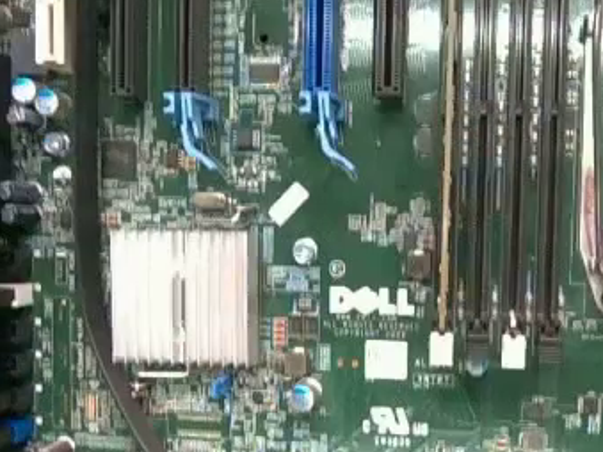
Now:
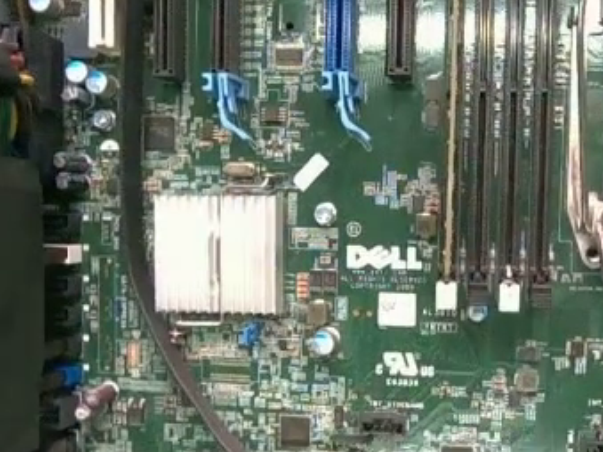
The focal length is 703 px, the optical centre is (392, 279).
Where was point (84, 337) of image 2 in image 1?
[36, 387]
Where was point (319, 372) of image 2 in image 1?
[298, 429]
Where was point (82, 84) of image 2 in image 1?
[30, 104]
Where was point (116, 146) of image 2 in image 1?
[70, 174]
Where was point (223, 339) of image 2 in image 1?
[191, 390]
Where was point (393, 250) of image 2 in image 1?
[382, 292]
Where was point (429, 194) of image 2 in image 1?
[422, 230]
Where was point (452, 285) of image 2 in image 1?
[448, 335]
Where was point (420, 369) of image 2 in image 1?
[412, 427]
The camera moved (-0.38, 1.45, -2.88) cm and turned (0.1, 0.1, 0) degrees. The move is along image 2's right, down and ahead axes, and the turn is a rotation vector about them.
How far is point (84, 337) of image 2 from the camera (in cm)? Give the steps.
In image 1: (36, 387)
Lens distortion: small
Corrected for the turn = (36, 387) rotated by (-0.1, -0.1, 0) degrees = (34, 388)
Shift in y = 388 − 337 = 51 px
Pixels from centre = 388 − 279 = 109 px
Depth = (focal length × move down − pixels from centre × move ahead) ÷ shift = (703 × 1.45 − 109 × (-2.88)) ÷ 51 = (1019.35 − (-313.92)) ÷ 51 = 1333.27 ÷ 51 = 26.1 cm
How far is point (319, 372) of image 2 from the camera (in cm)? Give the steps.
In image 1: (298, 429)
Lens distortion: small
Corrected for the turn = (298, 429) rotated by (-0.1, -0.1, 0) degrees = (297, 430)
Shift in y = 430 − 372 = 58 px
Pixels from centre = 430 − 279 = 151 px
Depth = (focal length × move down − pixels from centre × move ahead) ÷ shift = (703 × 1.45 − 151 × (-2.88)) ÷ 58 = (1019.35 − (-434.88)) ÷ 58 = 1454.23 ÷ 58 = 25.1 cm
